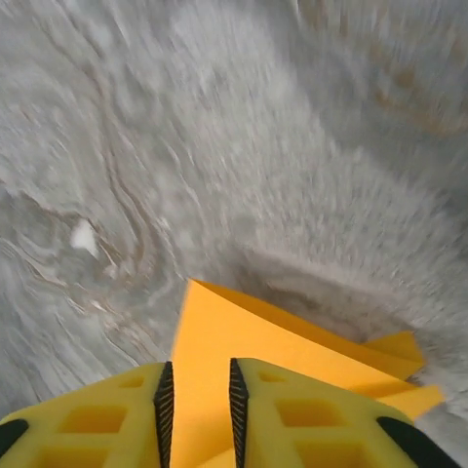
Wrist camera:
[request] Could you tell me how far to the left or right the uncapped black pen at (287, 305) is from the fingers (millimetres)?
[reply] This photo doesn't show any uncapped black pen.
